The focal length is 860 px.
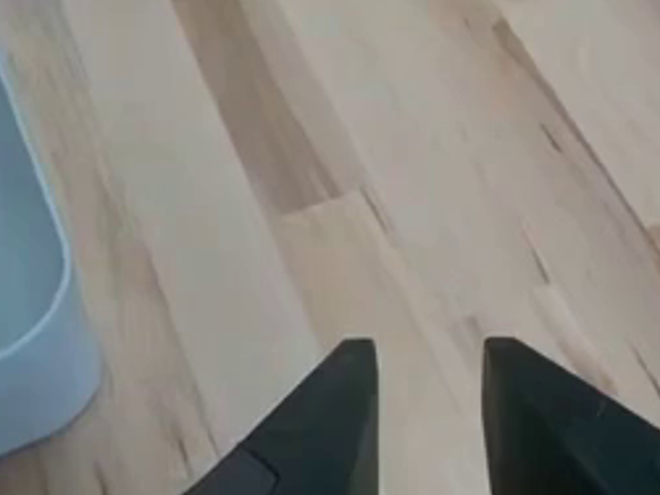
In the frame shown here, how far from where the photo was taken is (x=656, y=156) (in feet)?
1.105

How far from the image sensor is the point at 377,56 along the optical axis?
35.7 centimetres

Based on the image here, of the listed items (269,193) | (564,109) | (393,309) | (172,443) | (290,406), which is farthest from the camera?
(564,109)

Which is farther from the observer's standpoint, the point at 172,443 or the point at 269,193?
the point at 269,193

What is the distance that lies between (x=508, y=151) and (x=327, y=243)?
8.3 centimetres

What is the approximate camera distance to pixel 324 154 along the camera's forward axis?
33.4cm

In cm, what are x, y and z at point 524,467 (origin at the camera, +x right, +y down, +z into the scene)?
(2.1, 2.4, 9.2)

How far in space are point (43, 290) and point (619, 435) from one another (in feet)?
0.846

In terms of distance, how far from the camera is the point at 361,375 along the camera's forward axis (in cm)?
9.3

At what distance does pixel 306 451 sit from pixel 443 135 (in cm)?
27.6

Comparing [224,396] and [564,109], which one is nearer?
[224,396]

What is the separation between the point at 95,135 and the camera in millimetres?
335

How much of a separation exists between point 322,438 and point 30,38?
1.061 ft

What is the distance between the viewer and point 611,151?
33.8 centimetres

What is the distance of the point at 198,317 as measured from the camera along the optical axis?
0.301 meters

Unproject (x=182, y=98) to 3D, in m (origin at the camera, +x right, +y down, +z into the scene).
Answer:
(-0.059, -0.060, 0.344)

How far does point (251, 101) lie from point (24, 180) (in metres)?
0.092

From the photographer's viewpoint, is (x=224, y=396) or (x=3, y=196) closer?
(x=224, y=396)

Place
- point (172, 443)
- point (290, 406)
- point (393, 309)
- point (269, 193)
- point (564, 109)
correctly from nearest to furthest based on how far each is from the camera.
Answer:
point (290, 406)
point (172, 443)
point (393, 309)
point (269, 193)
point (564, 109)

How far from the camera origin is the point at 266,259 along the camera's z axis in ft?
1.023

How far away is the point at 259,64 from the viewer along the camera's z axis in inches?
13.89

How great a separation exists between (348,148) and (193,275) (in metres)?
0.079

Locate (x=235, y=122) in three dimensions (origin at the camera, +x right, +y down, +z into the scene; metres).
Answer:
(-0.038, -0.050, 0.339)
